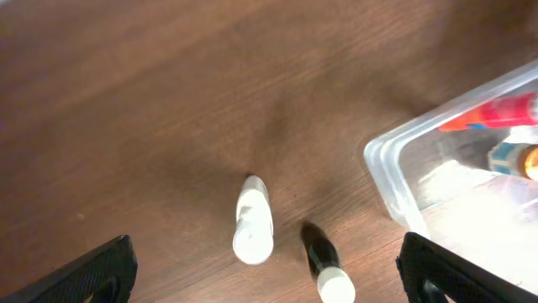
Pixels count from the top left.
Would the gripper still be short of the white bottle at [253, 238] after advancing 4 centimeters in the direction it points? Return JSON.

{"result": true}

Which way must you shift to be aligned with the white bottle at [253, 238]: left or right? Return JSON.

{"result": "left"}

